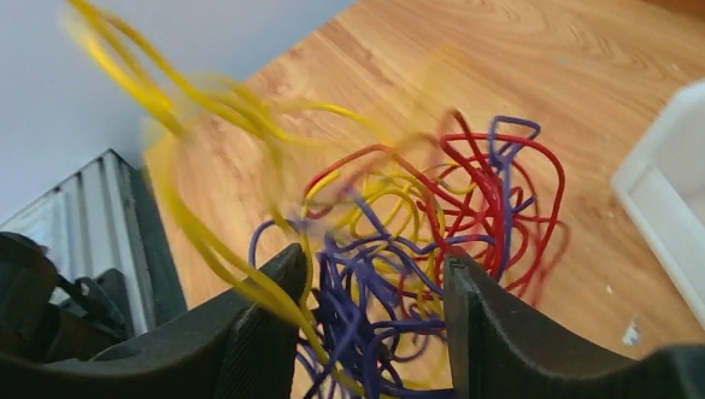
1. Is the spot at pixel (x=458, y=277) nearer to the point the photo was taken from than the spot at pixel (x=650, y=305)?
yep
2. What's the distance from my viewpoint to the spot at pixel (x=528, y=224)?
0.328 metres
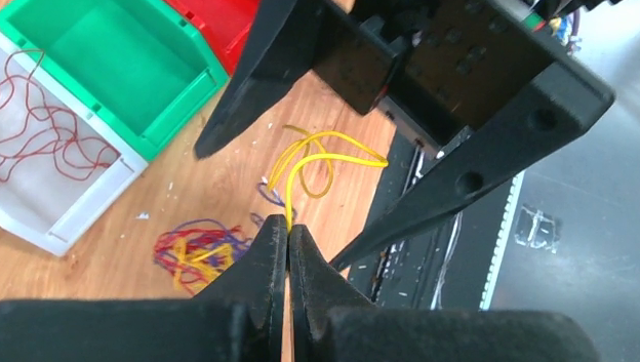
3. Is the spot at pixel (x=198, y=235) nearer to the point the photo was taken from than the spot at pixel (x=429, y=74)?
nope
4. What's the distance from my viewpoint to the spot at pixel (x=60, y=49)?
0.448 metres
